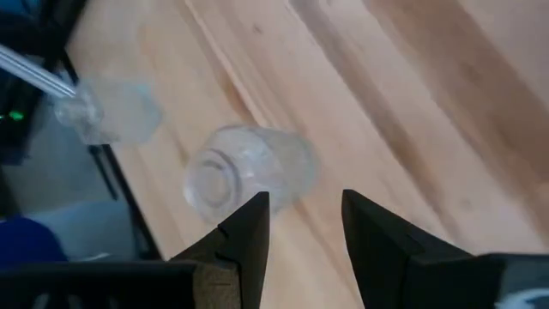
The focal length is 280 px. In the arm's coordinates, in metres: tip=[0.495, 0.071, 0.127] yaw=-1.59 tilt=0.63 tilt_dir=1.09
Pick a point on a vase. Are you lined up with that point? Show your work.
Vase: pixel (249, 172)
Going straight down, the gripper lands at: (382, 166)
Error right in the image ~ -0.057 m
Error up in the image ~ 0.003 m
Image right, in the arm's axes = (cos(yaw), sin(yaw)) = (cos(-1.59), sin(-1.59)) = (-0.019, -1.000)
Image up, in the arm's axes = (-sin(yaw), cos(yaw)) = (1.000, -0.019)
Move = error right * image right + error up * image up = -0.057 * (-0.019, -1.000) + 0.003 * (1.000, -0.019) = (0.004, 0.057) m
New position = tip + move = (0.495, 0.071) + (0.004, 0.057) = (0.499, 0.128) m
Length of the move = sqrt(0.004**2 + 0.057**2) = 0.057 m
Lined up (within 0.02 m)? 0.057 >= 0.02, so no
